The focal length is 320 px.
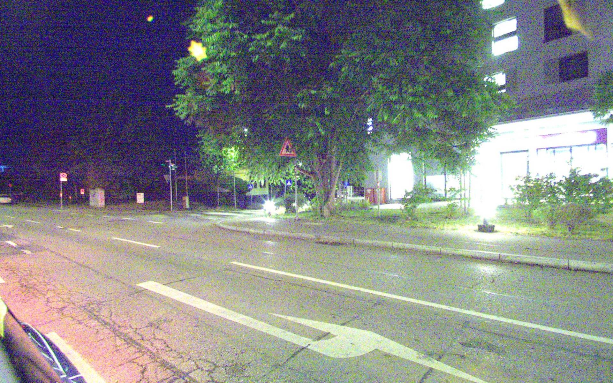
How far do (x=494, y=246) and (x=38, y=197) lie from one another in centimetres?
5623

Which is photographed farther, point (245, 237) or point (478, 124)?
point (478, 124)

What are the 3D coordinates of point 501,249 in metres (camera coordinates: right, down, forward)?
(4.14, 1.19, 6.62)

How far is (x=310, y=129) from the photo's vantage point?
31.7 feet

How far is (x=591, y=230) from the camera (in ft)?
25.1

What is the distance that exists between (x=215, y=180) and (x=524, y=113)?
3074 cm

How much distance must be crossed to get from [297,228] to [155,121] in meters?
26.0

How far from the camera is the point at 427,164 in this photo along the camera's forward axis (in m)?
12.7

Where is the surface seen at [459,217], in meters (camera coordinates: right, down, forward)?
(5.74, 0.95, 11.57)

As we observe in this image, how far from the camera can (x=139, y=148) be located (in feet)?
101

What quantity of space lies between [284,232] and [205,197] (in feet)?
100

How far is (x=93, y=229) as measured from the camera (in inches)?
506

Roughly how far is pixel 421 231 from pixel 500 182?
13212 millimetres

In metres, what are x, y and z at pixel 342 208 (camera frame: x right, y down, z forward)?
(2.18, 0.94, 17.18)

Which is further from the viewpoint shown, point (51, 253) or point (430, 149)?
point (430, 149)

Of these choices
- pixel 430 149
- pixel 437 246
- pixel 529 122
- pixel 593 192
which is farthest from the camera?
pixel 529 122

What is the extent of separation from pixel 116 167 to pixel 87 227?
16.8 m

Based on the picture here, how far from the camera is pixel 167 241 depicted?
921cm

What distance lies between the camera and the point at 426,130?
12039 mm

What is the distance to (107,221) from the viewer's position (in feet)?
53.0

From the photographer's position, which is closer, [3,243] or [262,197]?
[3,243]

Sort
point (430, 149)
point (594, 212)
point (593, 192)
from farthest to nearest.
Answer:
1. point (430, 149)
2. point (593, 192)
3. point (594, 212)

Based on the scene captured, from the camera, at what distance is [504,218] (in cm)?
1125
